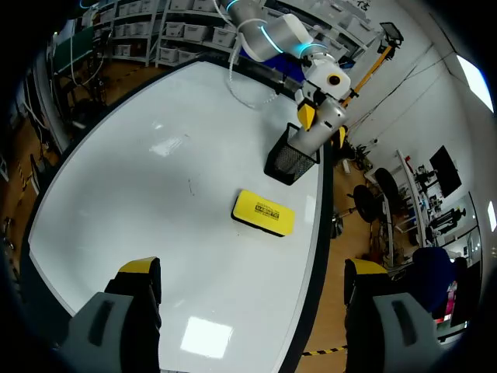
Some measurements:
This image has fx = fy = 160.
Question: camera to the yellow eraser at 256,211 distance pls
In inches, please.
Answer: 10.7 inches or so.

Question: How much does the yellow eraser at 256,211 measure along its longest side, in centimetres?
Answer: Looks like 11.0 centimetres.

